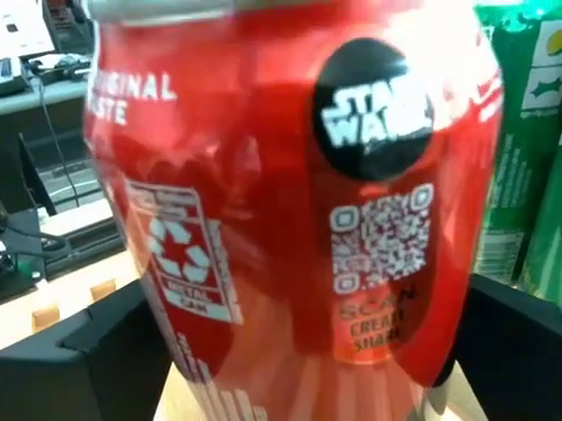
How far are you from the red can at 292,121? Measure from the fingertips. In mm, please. About 70 millimetres
